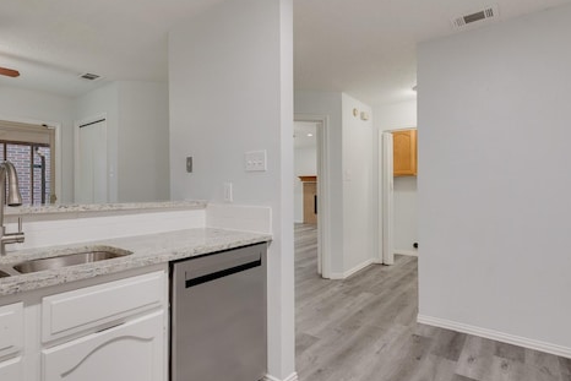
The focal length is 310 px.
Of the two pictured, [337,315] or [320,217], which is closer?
[337,315]

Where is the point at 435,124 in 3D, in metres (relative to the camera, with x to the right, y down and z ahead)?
(1.25, -0.55, 2.54)

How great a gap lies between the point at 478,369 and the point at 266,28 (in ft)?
8.07

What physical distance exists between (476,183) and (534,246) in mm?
579

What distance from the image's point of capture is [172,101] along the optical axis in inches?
95.2

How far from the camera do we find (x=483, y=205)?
2346mm

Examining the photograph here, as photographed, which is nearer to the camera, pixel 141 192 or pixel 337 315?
pixel 337 315

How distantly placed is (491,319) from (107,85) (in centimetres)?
474

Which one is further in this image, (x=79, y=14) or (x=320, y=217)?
(x=320, y=217)

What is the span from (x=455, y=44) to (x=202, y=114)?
2.08 m

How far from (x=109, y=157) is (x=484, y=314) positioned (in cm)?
421

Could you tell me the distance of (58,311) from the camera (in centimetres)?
103

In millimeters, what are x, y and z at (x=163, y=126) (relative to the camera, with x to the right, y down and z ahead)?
(-1540, -811, 3932)

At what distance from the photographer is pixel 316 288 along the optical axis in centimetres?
356

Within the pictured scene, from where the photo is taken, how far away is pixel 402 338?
7.69ft

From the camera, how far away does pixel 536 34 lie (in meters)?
2.12

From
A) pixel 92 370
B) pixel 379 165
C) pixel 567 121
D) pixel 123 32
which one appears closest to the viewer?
pixel 92 370

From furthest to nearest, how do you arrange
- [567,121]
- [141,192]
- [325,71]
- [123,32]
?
[141,192] > [325,71] > [123,32] > [567,121]

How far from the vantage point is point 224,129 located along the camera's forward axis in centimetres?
202

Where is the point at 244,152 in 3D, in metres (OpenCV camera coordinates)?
(-0.25, -0.24, 1.90)

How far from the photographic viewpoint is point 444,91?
2494mm

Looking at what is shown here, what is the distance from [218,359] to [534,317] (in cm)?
218

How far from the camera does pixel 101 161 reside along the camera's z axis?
4077mm
